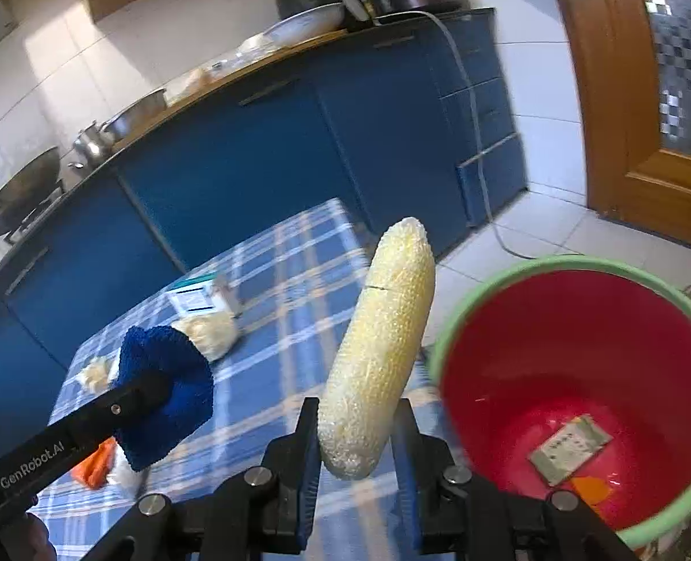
Does the pale yellow sponge near (381, 352) fall at a range of less than 7 centimetres from the camera? (Y/N)
N
Relative to point (359, 350), how far back does the blue cloth near (188, 400) sit? Reply in plain English.
The blue cloth near (188, 400) is farther from the camera than point (359, 350) by 6.7 centimetres.
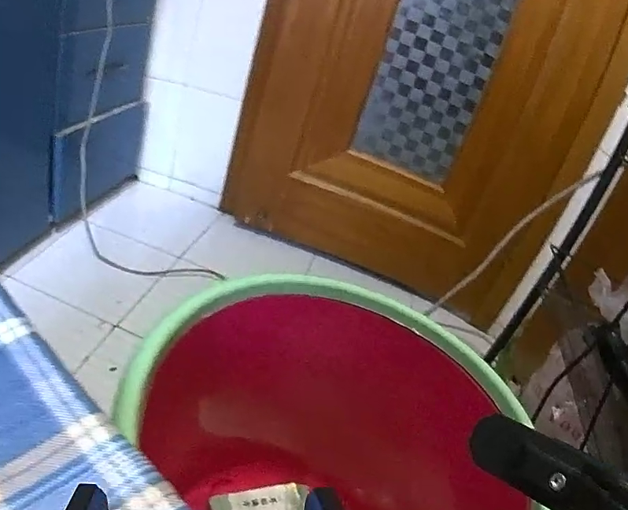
Does point (424, 186) fall at a range of less than 170 centimetres from the camera? (Y/N)
Y
Relative to point (415, 477), how far back does point (143, 197) sit? Reply in plain English.
Point (143, 197) is farther from the camera than point (415, 477) by 100.7 centimetres.
